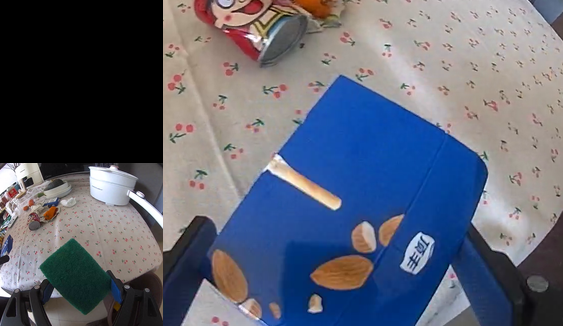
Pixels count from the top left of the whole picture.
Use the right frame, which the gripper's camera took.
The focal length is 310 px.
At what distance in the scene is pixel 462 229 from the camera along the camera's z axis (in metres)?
0.104

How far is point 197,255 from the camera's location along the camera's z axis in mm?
87

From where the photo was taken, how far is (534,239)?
9.27 inches

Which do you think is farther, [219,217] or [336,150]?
[219,217]

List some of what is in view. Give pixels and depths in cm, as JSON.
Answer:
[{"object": "blue carton", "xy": [348, 229], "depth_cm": 9.6}]

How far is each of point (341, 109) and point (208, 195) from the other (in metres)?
0.119

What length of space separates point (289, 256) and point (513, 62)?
0.351 m

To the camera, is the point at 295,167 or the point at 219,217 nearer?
the point at 295,167

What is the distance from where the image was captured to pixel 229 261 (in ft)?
0.283

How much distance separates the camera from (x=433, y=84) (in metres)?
0.263

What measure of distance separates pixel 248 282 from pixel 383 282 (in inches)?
1.64

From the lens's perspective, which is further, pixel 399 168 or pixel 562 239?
pixel 562 239

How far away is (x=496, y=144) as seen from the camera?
259 millimetres

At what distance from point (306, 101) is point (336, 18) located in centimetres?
9.7

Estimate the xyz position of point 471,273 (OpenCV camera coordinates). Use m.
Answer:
(0.037, 0.037, 0.095)

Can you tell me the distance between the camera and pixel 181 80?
19.8 centimetres

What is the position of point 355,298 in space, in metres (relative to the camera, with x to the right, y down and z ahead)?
(-0.002, 0.042, 0.089)

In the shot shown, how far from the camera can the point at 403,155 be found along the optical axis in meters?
0.108
